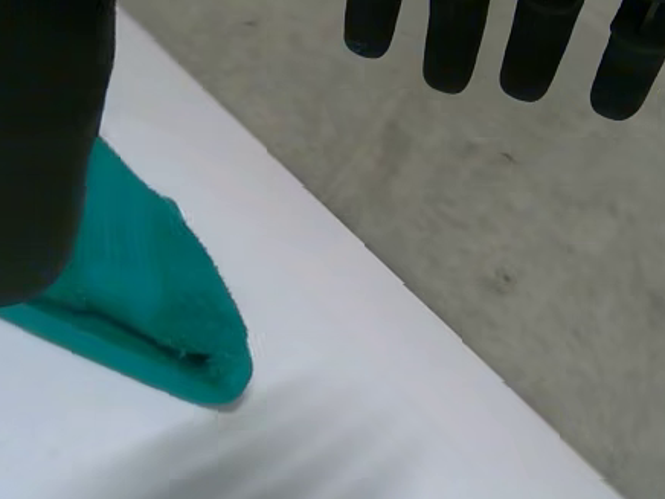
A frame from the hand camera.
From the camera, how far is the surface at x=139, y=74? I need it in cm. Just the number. 66.1
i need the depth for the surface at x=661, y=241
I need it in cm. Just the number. 51.7
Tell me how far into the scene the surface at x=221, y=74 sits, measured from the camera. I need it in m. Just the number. 0.748
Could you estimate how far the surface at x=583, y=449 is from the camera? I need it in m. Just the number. 0.562
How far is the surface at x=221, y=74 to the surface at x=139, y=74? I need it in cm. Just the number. 11.6
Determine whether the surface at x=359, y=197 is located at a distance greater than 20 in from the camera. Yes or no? Yes.
